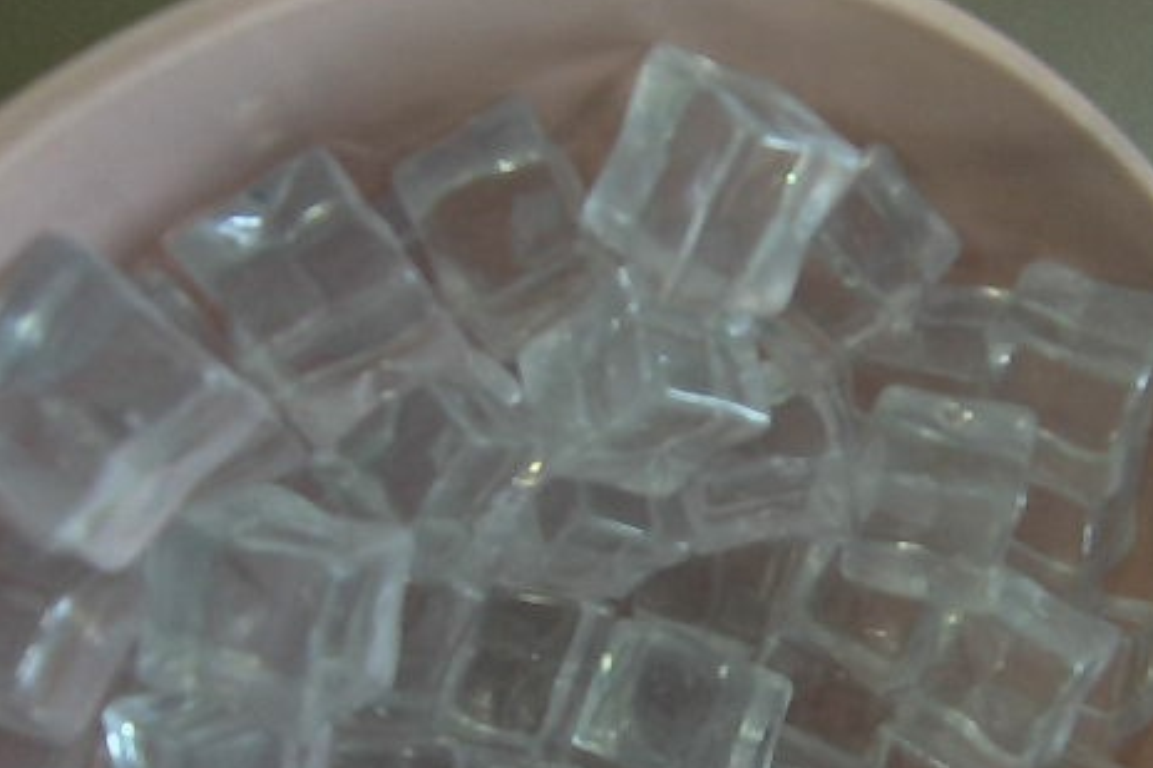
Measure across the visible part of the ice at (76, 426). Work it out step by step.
Real size ≈ 2.3 cm
Opposite edges: (4, 515), (163, 320)
Size in pixels = √((163 − 4)² + (515 − 320)²) = 252 px
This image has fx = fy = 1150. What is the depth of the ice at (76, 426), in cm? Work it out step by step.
Depth = focal length × real size ÷ size in pixels = 1150 × 2.3 ÷ 252 = 10.5 cm
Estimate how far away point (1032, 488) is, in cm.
16.5
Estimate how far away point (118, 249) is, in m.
0.12
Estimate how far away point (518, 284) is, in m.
0.14
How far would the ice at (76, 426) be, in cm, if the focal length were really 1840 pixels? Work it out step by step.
Depth = focal length × real size ÷ size in pixels = 1840 × 2.3 ÷ 252 = 16.8 cm
